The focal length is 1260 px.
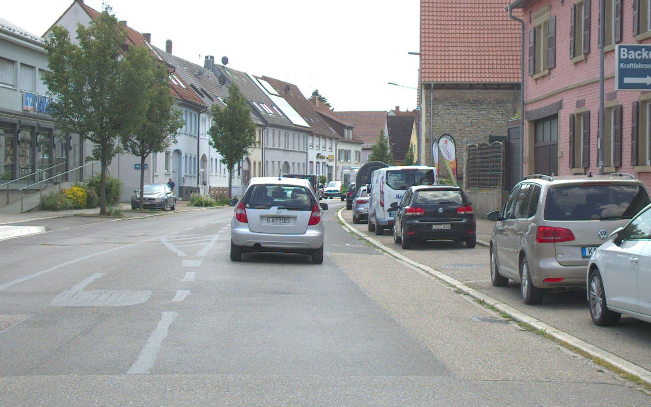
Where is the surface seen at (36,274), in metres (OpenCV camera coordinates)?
(-4.56, 1.11, 19.84)

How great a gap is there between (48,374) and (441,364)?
323 centimetres

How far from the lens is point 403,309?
49.4 ft

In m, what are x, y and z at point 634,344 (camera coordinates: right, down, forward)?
(2.96, 1.34, 12.03)

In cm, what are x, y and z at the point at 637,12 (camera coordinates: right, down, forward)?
(769, -466, 3090)

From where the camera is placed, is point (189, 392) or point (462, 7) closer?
point (189, 392)

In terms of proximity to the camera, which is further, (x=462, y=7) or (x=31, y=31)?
(x=462, y=7)

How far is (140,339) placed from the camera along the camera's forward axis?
1168 cm

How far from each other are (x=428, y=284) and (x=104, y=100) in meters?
37.4

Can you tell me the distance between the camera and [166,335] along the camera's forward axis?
1203 centimetres

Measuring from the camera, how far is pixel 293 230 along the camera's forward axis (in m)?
22.8

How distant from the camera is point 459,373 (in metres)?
10.2

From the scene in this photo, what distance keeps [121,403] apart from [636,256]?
20.5 ft

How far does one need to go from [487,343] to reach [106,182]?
54.8 meters

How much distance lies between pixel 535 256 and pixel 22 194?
144 ft

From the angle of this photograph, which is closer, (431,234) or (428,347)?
(428,347)

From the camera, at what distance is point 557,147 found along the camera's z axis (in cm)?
3976

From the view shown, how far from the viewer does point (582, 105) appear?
3597cm

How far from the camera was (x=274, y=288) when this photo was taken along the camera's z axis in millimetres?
17407

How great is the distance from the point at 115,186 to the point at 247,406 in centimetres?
5793

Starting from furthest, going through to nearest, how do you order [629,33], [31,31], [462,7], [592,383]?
1. [462,7]
2. [31,31]
3. [629,33]
4. [592,383]

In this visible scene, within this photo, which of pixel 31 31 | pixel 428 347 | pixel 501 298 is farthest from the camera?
pixel 31 31

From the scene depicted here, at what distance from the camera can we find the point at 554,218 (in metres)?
15.6
